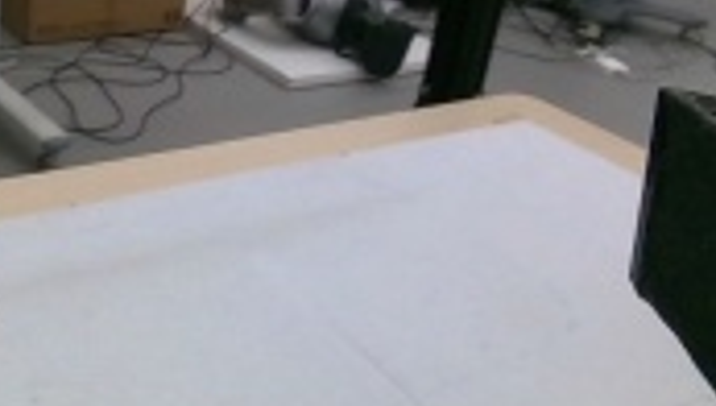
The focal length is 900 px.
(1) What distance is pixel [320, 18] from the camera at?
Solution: 265.7 centimeters
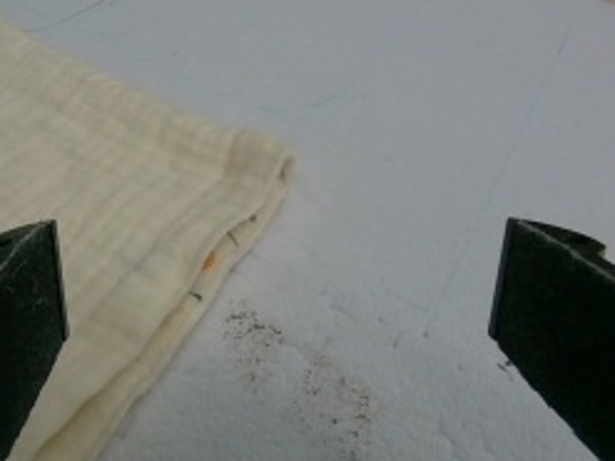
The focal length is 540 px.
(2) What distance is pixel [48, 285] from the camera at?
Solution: 9.0 centimeters
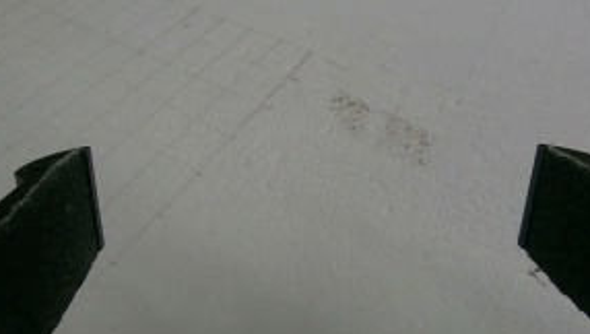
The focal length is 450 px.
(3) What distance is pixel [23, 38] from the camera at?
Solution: 23.6 centimeters
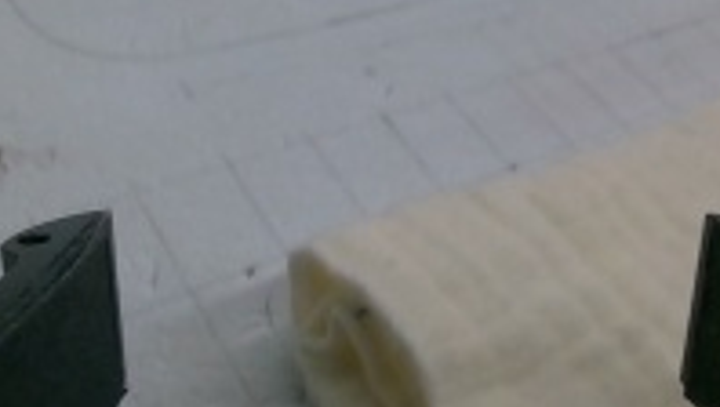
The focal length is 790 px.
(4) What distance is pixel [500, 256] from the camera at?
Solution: 13.5 centimeters
